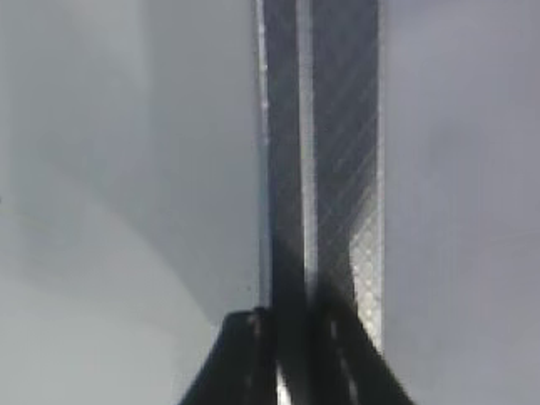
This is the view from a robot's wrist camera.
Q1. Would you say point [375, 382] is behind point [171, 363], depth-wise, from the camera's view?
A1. nope

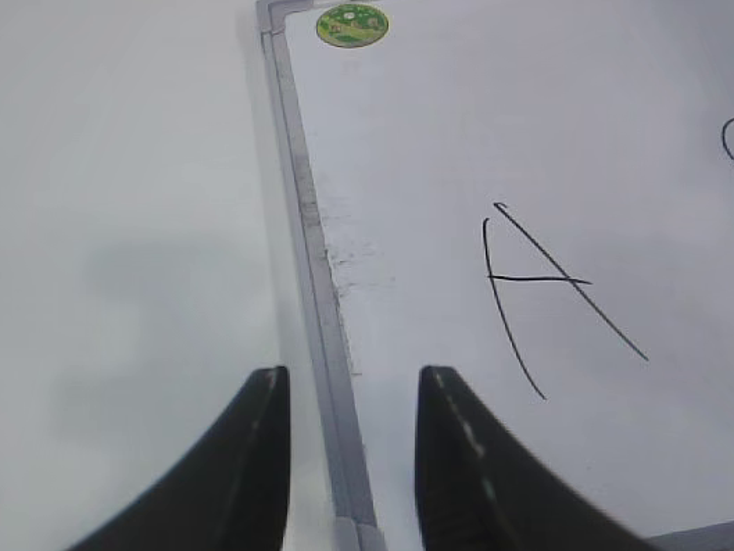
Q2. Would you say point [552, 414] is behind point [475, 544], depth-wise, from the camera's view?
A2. yep

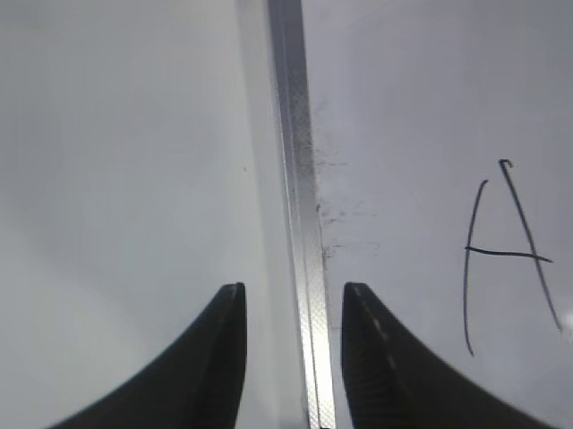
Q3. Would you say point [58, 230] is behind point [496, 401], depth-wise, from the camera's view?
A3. yep

